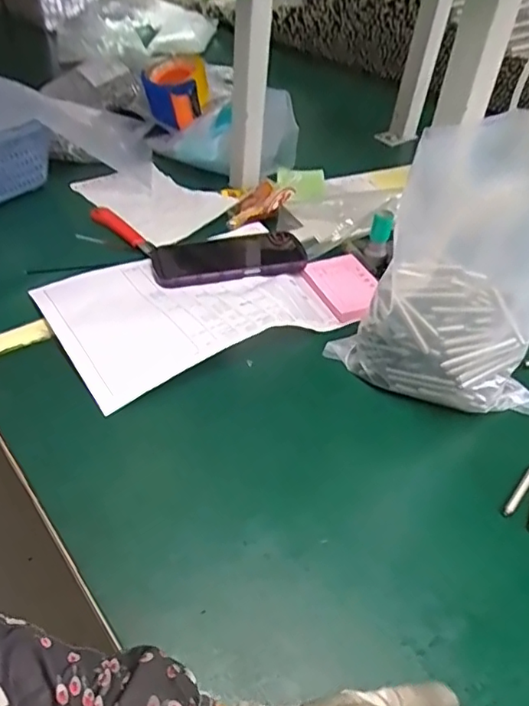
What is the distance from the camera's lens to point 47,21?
169.1cm

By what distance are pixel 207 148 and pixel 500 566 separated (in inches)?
25.58

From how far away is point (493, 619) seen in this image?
364mm

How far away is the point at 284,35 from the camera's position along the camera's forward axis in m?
1.47

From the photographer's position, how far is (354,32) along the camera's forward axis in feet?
4.34

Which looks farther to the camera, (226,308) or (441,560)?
(226,308)

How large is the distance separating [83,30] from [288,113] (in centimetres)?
105.5

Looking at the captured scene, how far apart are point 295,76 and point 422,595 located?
1216 mm

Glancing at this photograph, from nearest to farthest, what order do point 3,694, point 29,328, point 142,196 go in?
point 3,694
point 29,328
point 142,196

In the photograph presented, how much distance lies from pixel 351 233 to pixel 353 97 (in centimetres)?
74.9

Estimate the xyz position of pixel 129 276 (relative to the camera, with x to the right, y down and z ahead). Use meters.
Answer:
(-0.156, -0.084, 0.644)

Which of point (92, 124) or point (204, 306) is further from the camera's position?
point (92, 124)

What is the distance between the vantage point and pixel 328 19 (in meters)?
1.36

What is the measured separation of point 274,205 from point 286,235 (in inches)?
1.77

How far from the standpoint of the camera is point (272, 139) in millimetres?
855

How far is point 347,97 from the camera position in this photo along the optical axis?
131.3 centimetres

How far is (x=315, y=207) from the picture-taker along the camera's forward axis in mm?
808

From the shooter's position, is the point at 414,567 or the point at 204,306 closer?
the point at 414,567

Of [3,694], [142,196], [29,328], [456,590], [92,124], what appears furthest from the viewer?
[92,124]

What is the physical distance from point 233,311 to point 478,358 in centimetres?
23.2

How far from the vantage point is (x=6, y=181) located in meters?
0.78

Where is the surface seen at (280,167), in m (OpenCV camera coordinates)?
(0.019, -0.270, 0.887)

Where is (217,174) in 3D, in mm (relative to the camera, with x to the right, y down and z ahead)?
(-72, -253, 854)
